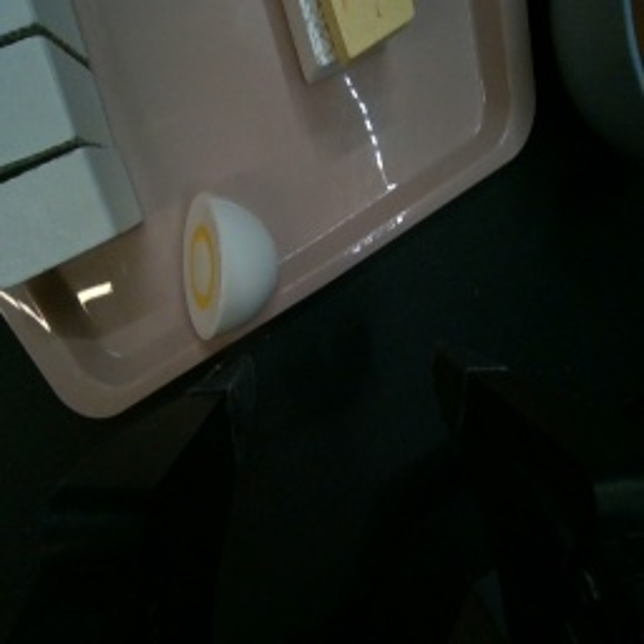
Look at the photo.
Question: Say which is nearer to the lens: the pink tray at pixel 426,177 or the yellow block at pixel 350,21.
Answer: yellow block

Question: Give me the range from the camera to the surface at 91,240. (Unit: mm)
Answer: 113

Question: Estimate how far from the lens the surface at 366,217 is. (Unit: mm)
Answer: 155

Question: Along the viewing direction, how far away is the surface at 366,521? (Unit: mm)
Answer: 180

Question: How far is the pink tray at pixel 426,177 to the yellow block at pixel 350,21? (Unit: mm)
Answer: 58

